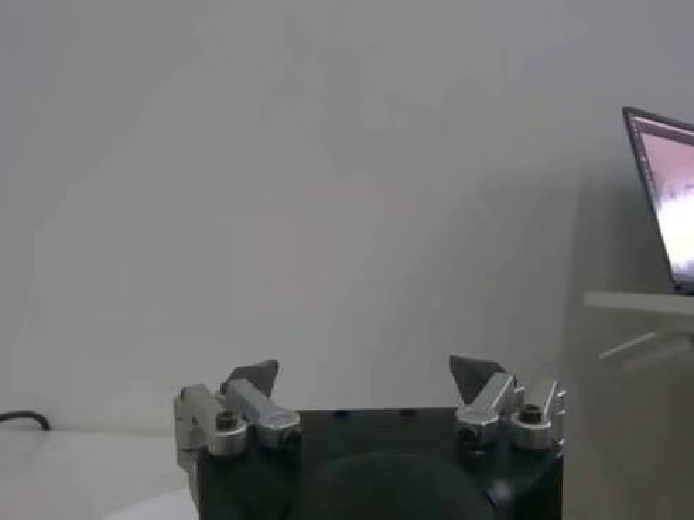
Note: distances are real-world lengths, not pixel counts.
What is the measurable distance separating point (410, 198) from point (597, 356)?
0.350 metres

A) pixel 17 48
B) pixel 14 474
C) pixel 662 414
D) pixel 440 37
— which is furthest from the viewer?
pixel 662 414

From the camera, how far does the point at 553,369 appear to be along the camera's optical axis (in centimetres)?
63.3

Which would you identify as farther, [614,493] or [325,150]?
[614,493]

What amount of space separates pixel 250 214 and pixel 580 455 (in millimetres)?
557

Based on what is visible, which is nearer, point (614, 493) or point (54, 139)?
point (54, 139)

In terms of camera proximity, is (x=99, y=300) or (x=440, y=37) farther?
(x=440, y=37)

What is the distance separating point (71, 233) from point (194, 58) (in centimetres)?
24.4

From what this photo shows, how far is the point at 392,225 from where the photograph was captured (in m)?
0.590

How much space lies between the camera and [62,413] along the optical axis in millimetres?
517

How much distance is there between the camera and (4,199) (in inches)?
20.14

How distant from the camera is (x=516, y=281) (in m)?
0.623

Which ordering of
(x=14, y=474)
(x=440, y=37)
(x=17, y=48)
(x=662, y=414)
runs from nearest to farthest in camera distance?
1. (x=14, y=474)
2. (x=17, y=48)
3. (x=440, y=37)
4. (x=662, y=414)

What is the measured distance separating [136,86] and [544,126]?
521 mm

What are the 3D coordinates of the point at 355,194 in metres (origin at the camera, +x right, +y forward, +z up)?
(0.011, 0.582, 0.081)

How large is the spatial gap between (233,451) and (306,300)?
423mm

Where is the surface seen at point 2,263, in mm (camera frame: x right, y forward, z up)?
(-377, 510, -4)

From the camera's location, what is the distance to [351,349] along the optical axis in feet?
1.900

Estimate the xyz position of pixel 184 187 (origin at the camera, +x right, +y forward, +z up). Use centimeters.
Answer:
(-18.8, 54.4, 8.4)

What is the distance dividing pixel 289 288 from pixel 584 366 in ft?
1.398

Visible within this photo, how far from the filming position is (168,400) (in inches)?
21.19

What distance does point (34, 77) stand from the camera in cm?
51.6

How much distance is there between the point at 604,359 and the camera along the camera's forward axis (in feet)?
1.743
